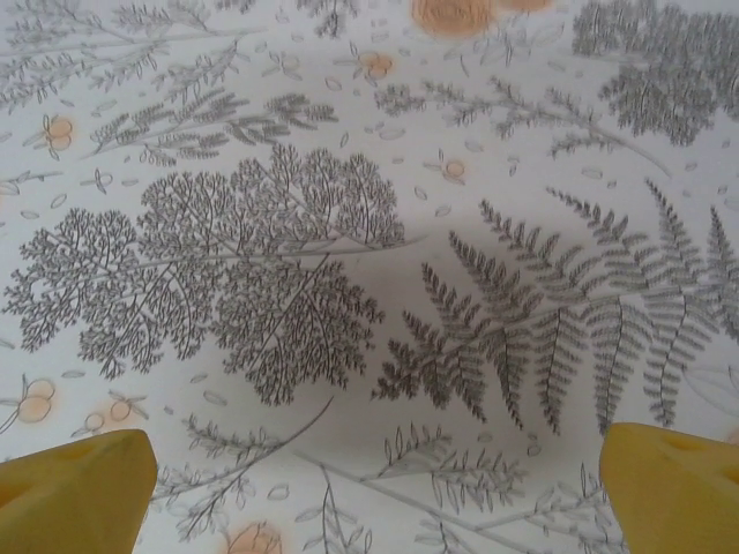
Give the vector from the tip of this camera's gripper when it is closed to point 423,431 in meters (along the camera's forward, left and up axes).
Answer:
(0.061, -0.016, -0.017)

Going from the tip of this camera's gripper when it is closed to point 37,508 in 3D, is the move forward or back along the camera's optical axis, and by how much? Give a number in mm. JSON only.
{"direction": "back", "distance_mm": 30}

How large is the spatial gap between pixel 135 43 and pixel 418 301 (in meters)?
0.186

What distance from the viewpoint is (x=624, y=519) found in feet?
0.288

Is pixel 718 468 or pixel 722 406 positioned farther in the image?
pixel 722 406

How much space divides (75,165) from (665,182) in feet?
0.820

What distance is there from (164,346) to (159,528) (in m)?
0.060

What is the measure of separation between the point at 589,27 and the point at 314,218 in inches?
6.45

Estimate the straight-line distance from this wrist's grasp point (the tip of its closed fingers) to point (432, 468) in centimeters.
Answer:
6.7

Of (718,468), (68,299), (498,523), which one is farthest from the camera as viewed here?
(68,299)

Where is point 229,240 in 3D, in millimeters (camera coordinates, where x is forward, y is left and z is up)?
(180, 57, 14)

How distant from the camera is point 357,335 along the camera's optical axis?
0.544 feet

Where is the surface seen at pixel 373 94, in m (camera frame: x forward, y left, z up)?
(0.201, 0.000, 0.082)

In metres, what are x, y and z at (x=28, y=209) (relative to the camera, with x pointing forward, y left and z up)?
(0.184, 0.143, 0.028)

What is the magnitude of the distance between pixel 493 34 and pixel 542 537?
0.211 metres

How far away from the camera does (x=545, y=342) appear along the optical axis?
16.5cm

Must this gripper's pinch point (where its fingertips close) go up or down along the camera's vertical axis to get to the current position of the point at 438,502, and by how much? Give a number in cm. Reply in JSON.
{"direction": "down", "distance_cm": 3.9}

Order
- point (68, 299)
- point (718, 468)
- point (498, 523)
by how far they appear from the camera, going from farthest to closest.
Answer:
point (68, 299) → point (498, 523) → point (718, 468)

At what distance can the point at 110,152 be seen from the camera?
0.194 m

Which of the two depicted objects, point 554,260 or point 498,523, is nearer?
point 498,523

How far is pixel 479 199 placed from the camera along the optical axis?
0.596ft

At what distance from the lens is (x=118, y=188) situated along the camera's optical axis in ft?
0.617

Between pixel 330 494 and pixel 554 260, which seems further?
pixel 554 260

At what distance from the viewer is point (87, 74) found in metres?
0.209

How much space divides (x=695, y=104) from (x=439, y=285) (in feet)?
0.479

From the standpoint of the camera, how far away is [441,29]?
0.214 meters

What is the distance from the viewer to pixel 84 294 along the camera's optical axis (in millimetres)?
172
